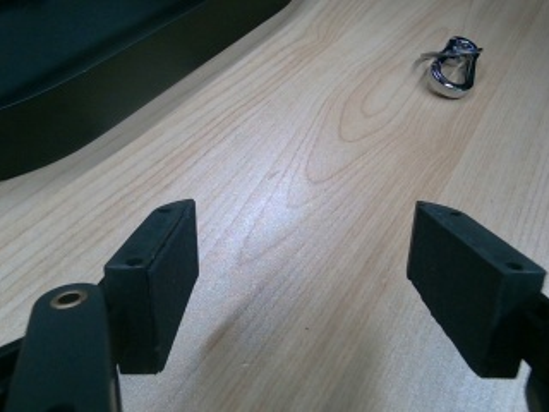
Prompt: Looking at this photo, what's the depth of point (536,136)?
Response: Roughly 173 mm from the viewpoint.

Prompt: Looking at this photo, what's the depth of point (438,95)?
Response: Roughly 190 mm from the viewpoint.

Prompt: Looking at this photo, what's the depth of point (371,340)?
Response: Roughly 117 mm from the viewpoint.

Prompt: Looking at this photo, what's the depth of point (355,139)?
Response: Roughly 170 mm from the viewpoint.

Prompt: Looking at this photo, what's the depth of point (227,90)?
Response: Roughly 190 mm from the viewpoint.

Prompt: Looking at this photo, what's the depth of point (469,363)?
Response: Roughly 74 mm from the viewpoint.

